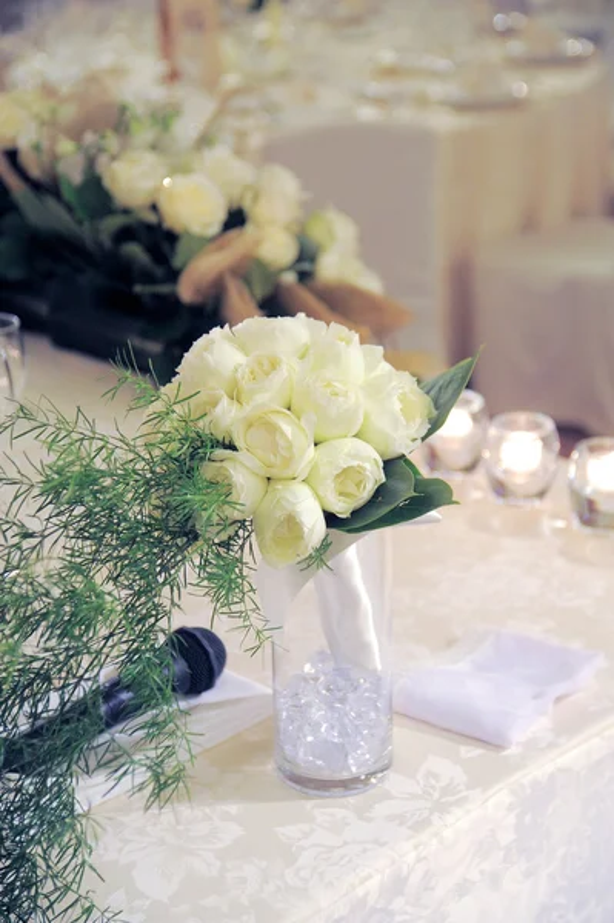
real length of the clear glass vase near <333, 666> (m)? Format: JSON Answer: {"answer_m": 0.19}
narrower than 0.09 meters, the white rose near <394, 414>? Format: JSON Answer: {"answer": true}
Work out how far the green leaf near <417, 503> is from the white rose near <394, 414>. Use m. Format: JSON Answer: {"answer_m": 0.08}
